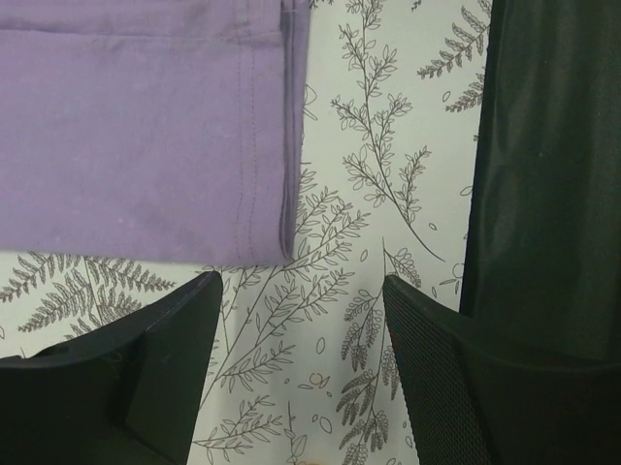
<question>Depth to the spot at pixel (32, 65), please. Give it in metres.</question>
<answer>roughly 0.176 metres</answer>
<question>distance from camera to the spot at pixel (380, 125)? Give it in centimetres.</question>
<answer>roughly 17.0 centimetres</answer>
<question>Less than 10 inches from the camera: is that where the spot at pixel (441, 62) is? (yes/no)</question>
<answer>yes</answer>
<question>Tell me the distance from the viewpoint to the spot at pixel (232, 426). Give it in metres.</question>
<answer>roughly 0.185 metres</answer>
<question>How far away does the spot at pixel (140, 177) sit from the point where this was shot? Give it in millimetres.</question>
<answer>roughly 177 millimetres</answer>
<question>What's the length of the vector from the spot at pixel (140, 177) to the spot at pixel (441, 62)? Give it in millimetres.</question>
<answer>roughly 146 millimetres</answer>
